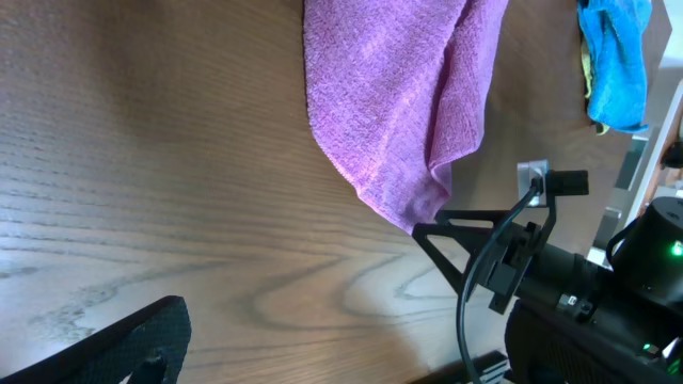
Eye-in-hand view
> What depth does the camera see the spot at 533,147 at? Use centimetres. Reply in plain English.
I'd say 50.6 cm.
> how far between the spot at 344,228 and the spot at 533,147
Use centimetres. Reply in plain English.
34.9 cm
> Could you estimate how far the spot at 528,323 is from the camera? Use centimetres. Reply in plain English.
Roughly 8.4 cm from the viewpoint.
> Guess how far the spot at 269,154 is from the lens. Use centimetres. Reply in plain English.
Roughly 25.2 cm.
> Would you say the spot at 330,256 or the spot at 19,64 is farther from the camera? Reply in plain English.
My answer is the spot at 330,256.
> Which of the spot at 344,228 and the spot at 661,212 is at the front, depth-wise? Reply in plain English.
Going with the spot at 661,212.
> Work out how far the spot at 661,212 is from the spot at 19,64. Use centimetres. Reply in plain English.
It's about 38.0 cm.
